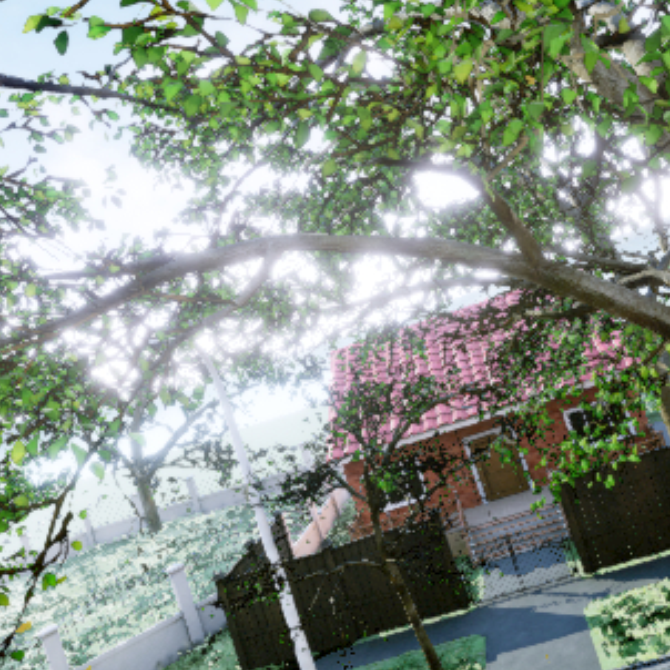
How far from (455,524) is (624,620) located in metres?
7.18

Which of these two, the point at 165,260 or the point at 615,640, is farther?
the point at 615,640

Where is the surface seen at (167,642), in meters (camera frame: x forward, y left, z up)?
(22.60, 4.81, -9.05)

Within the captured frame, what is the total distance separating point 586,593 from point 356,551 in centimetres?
574

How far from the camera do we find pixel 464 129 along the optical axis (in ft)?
13.1

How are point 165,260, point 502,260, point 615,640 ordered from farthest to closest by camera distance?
1. point 615,640
2. point 165,260
3. point 502,260

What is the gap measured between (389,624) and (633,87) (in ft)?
57.7

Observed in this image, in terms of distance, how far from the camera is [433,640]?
684 inches

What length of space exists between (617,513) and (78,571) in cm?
3140

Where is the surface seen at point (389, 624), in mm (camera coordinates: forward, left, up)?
(18625, -1509, -7272)

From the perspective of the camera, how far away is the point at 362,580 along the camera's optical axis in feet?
61.3

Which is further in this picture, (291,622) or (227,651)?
(227,651)

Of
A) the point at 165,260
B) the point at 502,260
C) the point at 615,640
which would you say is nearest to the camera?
the point at 502,260

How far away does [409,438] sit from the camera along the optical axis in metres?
23.2

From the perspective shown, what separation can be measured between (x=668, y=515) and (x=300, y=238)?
14222 mm

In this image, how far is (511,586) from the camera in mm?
18563

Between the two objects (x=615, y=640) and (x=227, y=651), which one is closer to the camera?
(x=615, y=640)

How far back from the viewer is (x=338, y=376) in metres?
27.5

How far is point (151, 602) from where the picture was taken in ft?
96.5

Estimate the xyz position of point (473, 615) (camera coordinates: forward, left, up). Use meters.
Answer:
(17.85, -3.53, -6.85)

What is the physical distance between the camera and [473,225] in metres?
13.4

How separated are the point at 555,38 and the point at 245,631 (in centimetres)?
1915

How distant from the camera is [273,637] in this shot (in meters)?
19.3
